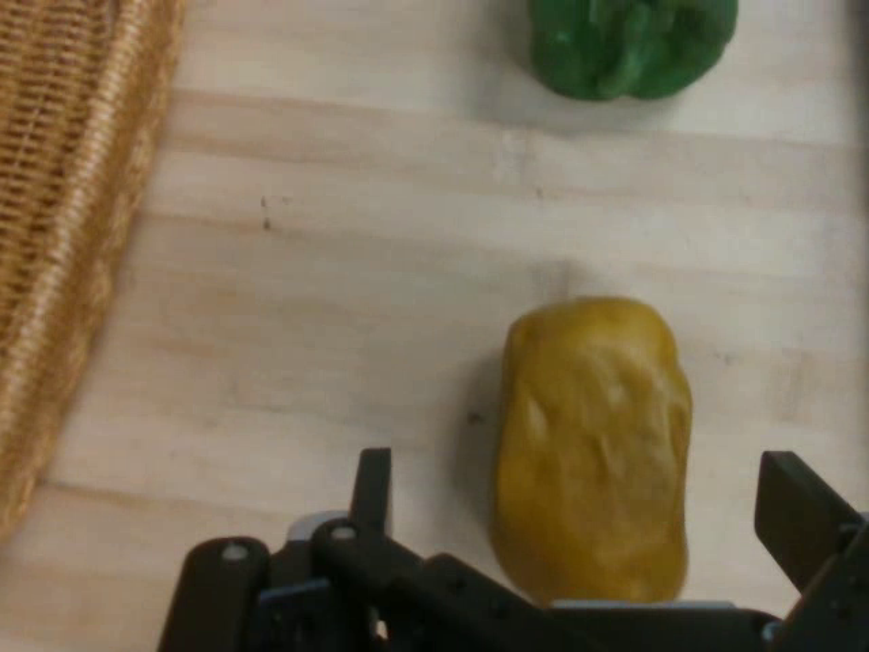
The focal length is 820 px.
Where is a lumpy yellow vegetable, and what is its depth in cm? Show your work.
Pixel: (589, 478)
Opposite edges: (500, 448), (686, 454)
Size in the image = sqrt((686 - 500)^2 + (454 - 448)^2) = 186 px
Real size: about 4.7 cm
Distance from the camera = focal length * real size / size in the image = 820 * 4.7 / 186 = 20.7 cm
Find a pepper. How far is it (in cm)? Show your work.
Pixel: (595, 48)
Opposite edges: (531, 50), (724, 50)
Size in the image = 724 - 531 = 193 px
Real size: about 6.0 cm
Distance from the camera = focal length * real size / size in the image = 820 * 6.0 / 193 = 25.5 cm
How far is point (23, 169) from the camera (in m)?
0.282
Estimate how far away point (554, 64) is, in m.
0.274
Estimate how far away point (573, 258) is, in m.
0.271
